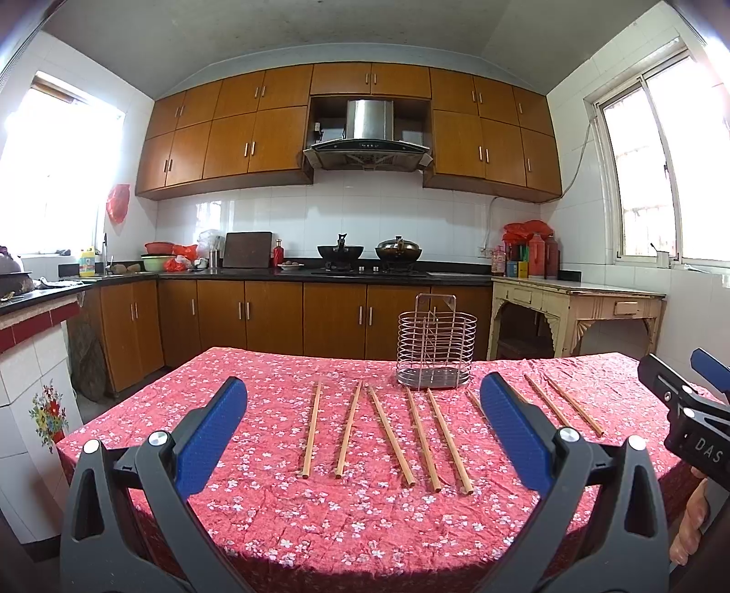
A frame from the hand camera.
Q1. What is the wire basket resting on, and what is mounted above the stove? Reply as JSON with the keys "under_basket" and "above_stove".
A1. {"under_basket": "table with a floral cloth", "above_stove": "range hood"}

Q2. Along the viewing direction, how far away is the desk at [256, 511]?
A2. 19.1 cm

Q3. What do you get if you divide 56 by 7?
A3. Dividing 56 by 7 gives 8.

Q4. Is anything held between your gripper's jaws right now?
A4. No, nothing is held.

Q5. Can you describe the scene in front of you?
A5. I'm in a kitchen with brown cabinets, white tiled walls and bright windows on both sides. In front of me is a table with a red floral cloth, where several wooden sticks and a wire basket are laid out. Along the back wall is a dark counter with cookware beneath a range hood.

